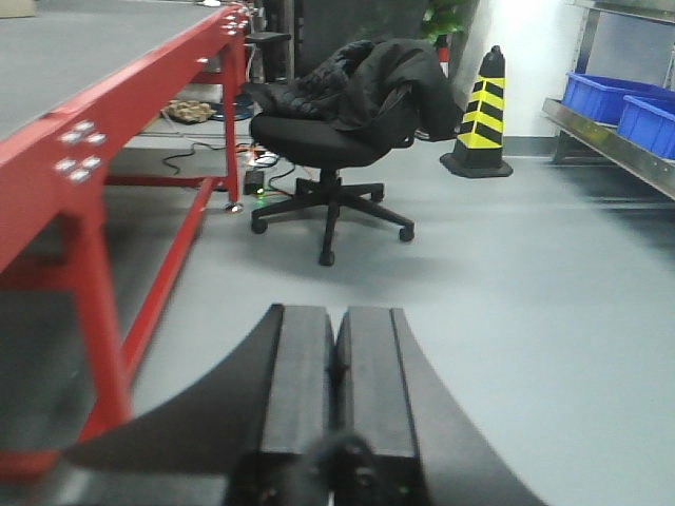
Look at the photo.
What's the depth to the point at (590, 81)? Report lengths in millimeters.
2428 millimeters.
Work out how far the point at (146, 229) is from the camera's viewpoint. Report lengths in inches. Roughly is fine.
79 inches.
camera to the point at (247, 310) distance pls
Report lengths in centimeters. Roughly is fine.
158 centimeters.
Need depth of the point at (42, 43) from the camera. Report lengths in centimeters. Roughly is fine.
110 centimeters.
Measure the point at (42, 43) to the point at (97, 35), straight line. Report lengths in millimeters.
155 millimeters.
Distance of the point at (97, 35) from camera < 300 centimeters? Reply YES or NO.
YES.
